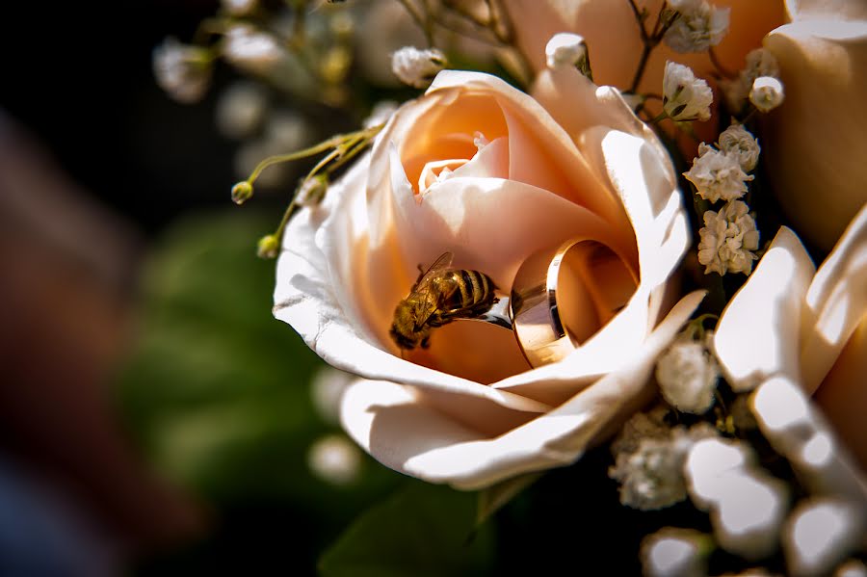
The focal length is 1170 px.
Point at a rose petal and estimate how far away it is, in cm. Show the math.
Location: (509, 451)
Endpoints: (361, 445), (650, 390)
Apparent size = √((650 - 361)² + (445 - 390)²) = 294 px
Actual size ≈ 3.8 cm
Distance = focal length · actual size / apparent size = 1170 · 3.8 / 294 = 15.1 cm
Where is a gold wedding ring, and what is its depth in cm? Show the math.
Location: (545, 302)
Endpoints: (516, 339), (611, 250)
Apparent size = √((611 - 516)² + (339 - 250)²) = 130 px
Actual size ≈ 1.8 cm
Distance = focal length · actual size / apparent size = 1170 · 1.8 / 130 = 16.2 cm
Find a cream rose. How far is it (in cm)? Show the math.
Location: (491, 225)
Endpoints: (379, 459), (601, 87)
Apparent size = √((601 - 379)² + (459 - 87)²) = 433 px
Actual size ≈ 6.0 cm
Distance = focal length · actual size / apparent size = 1170 · 6.0 / 433 = 16.2 cm
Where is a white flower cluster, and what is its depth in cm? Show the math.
Location: (728, 188)
Endpoints: (726, 128), (726, 271)
Apparent size = 271 - 128 = 143 px
Actual size ≈ 1.9 cm
Distance = focal length · actual size / apparent size = 1170 · 1.9 / 143 = 15.5 cm
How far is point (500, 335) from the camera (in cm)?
16.9
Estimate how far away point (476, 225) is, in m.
0.163
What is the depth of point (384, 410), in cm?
17.2
